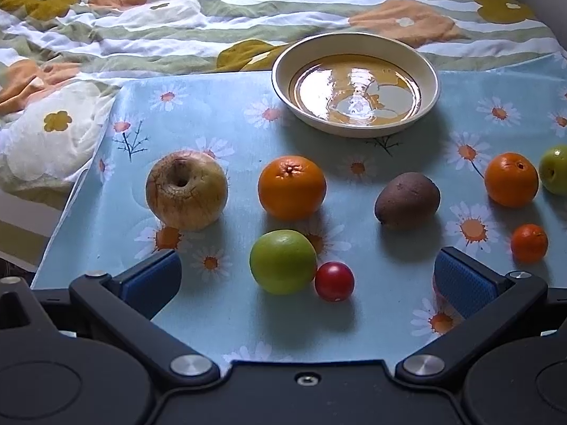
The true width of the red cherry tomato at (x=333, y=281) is 3.1 cm.
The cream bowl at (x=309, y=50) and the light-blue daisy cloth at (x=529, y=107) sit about 30.9 cm from each other.
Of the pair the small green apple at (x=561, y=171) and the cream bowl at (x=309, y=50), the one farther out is the cream bowl.
